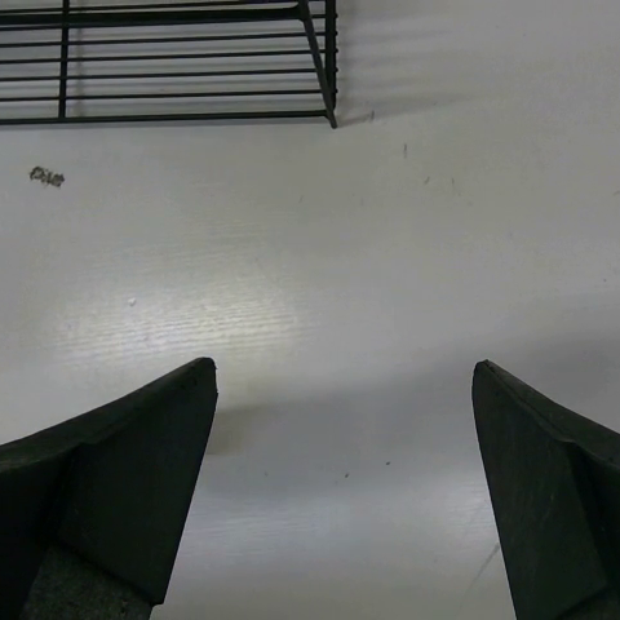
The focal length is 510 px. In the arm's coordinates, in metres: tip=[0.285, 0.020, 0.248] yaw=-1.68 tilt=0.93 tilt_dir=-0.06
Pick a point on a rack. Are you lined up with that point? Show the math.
Rack: at (70, 61)
Going straight down, the gripper lands at: (377, 351)
Error right in the picture ≈ -0.244 m
Error up in the picture ≈ 0.228 m
Picture right, in the arm's axes = (cos(yaw), sin(yaw)) = (cos(-1.68), sin(-1.68)) = (-0.109, -0.994)
Picture up, in the arm's axes = (-sin(yaw), cos(yaw)) = (0.994, -0.109)
Move = error right · picture right + error up · picture up = -0.244 · (-0.109, -0.994) + 0.228 · (0.994, -0.109) = (0.253, 0.218) m
Goal = tip + move = (0.285, 0.020) + (0.253, 0.218) = (0.538, 0.238) m
Length of the move = √(0.253² + 0.218²) = 0.334 m
Lined up (within 0.02 m)? 0.334 ≥ 0.02, so no
